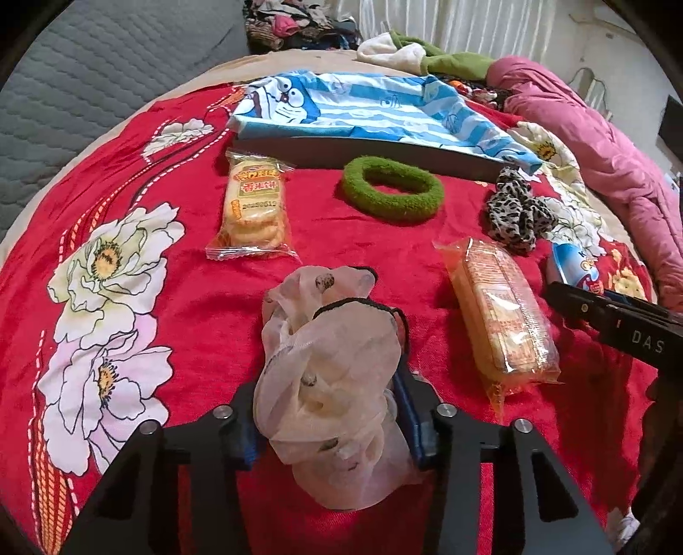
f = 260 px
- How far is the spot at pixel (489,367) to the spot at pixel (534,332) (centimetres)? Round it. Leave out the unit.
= 3
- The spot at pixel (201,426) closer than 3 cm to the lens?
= No.
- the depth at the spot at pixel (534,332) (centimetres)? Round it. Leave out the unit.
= 9
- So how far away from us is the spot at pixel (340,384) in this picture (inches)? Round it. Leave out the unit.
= 3
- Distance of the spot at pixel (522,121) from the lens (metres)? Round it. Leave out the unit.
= 0.31
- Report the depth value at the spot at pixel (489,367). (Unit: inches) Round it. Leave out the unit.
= 4
